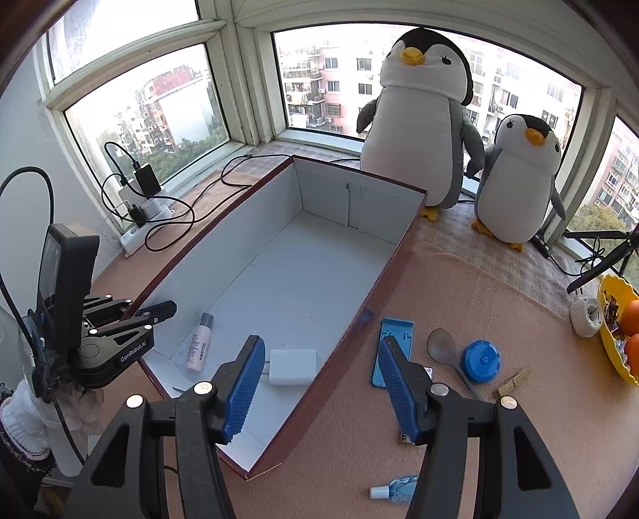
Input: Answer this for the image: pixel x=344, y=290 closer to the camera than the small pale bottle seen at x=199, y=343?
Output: no
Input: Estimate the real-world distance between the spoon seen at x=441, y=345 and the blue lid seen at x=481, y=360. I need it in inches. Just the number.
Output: 2
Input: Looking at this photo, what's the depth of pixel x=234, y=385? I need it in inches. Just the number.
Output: 3
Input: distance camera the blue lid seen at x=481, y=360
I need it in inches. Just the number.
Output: 9
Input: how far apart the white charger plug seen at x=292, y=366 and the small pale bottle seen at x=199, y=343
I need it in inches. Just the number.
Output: 5
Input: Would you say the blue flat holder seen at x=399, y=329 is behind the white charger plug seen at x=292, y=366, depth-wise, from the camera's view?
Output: yes
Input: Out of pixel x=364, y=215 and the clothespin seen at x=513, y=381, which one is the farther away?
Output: pixel x=364, y=215
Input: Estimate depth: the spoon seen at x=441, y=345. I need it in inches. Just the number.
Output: 10
